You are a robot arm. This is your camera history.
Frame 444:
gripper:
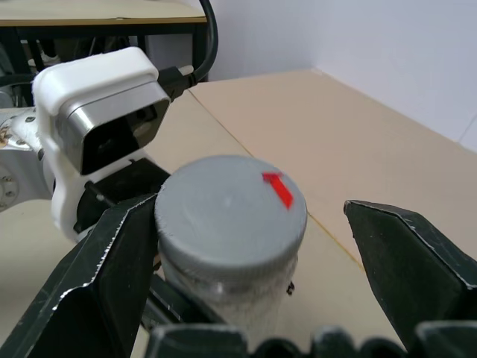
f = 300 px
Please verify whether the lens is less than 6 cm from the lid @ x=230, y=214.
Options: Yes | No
No

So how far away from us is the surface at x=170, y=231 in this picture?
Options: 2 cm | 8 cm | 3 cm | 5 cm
8 cm

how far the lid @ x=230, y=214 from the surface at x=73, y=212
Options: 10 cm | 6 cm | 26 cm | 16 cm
10 cm

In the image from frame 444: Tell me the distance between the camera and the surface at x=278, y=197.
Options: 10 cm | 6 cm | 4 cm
10 cm

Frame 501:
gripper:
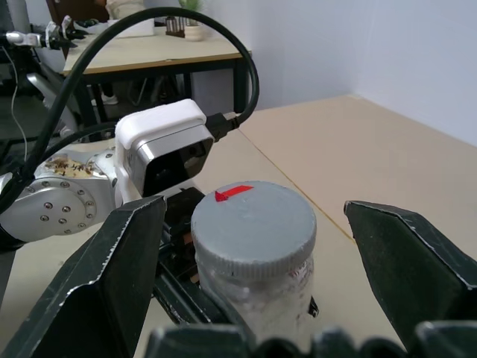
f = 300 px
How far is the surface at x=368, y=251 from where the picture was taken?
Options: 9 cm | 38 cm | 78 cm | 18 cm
9 cm

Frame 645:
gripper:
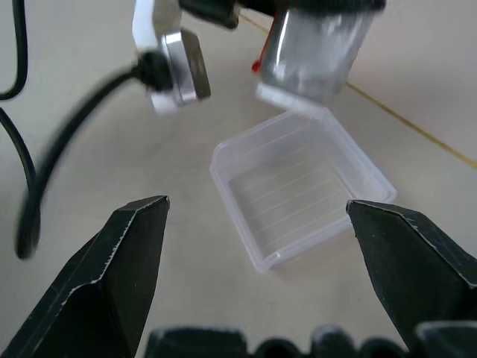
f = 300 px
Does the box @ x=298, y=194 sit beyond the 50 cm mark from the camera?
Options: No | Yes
No

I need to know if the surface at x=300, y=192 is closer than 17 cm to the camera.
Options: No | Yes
No

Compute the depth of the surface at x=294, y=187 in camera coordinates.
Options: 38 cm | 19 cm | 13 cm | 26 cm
26 cm

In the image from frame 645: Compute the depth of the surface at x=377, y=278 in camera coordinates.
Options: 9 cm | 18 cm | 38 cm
9 cm

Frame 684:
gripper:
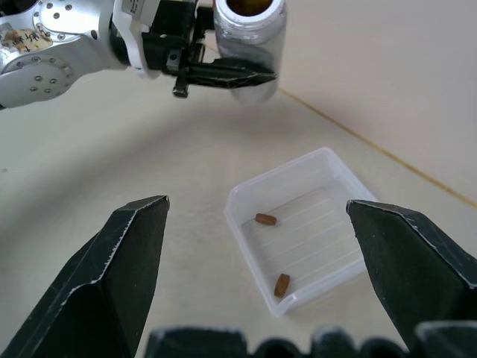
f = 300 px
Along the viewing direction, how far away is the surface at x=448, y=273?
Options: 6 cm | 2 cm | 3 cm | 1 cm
6 cm

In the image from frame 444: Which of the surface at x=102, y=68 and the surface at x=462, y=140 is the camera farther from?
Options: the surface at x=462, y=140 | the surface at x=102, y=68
the surface at x=462, y=140

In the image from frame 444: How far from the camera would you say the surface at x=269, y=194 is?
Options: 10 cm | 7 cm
10 cm

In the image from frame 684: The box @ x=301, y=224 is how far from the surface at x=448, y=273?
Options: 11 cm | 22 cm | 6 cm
22 cm

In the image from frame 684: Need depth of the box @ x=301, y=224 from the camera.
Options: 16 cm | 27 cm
27 cm

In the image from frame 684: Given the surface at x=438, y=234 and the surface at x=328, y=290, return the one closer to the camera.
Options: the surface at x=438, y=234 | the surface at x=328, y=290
the surface at x=438, y=234

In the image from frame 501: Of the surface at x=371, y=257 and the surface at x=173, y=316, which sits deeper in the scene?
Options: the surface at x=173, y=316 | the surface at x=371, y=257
the surface at x=173, y=316

